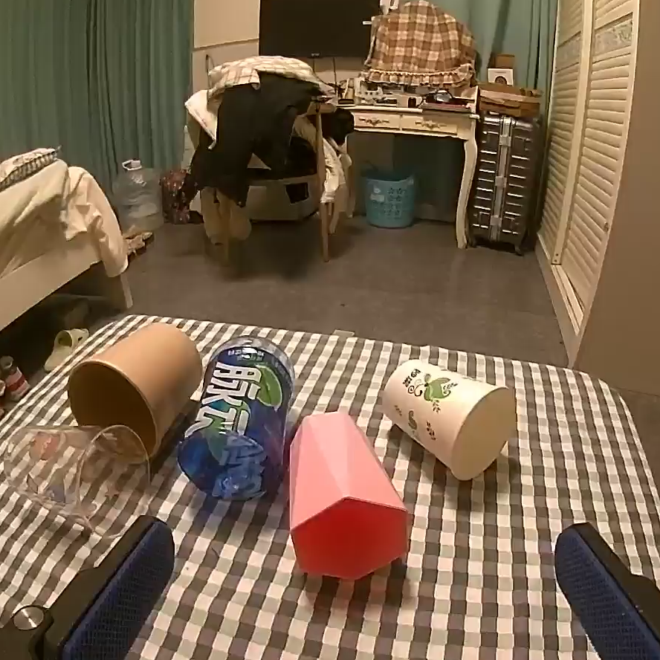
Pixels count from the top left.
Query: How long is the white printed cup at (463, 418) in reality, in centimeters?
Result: 9.8 centimeters.
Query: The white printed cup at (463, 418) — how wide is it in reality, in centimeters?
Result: 5.9 centimeters.
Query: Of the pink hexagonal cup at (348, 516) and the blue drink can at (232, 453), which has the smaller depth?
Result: The pink hexagonal cup.
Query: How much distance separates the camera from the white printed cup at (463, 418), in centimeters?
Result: 29.0 centimeters.
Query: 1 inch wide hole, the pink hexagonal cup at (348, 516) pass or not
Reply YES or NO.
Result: NO.
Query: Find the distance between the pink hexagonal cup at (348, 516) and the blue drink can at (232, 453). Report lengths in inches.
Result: 3.5 inches.
